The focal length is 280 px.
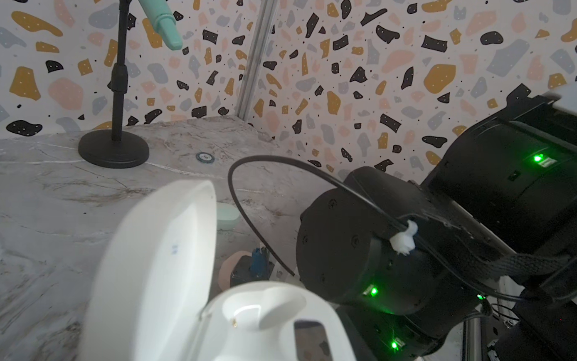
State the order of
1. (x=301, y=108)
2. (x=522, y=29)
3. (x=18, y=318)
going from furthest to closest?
(x=301, y=108)
(x=522, y=29)
(x=18, y=318)

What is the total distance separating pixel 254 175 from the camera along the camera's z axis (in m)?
0.609

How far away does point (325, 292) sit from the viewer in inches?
5.77

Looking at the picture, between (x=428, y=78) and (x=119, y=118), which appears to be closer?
(x=119, y=118)

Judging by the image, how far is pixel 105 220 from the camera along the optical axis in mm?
367

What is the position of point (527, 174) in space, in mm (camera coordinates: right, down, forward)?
(127, -3, 159)

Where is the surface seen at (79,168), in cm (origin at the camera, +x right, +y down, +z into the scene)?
(-34.1, -1.9, 42.9)

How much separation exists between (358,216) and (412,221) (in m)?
0.024

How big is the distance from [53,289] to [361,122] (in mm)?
698

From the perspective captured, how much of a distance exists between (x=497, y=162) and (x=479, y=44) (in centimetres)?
57.8

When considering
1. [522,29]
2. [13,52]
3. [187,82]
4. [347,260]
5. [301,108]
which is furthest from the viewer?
[301,108]

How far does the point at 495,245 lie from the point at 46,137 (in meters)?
0.629

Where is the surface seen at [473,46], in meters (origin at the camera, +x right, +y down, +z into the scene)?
(0.389, -0.266, 0.612)

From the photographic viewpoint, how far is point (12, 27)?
1.272 ft

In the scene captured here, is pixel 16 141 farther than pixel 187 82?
No

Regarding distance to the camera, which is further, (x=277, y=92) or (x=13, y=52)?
(x=277, y=92)

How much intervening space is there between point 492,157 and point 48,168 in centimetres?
54.2

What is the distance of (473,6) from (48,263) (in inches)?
32.74

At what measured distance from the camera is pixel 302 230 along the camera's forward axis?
177 millimetres

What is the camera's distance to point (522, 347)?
1.255 ft

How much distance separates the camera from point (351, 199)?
0.152m

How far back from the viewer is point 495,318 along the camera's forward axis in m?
0.482

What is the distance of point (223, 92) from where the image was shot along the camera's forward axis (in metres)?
0.833
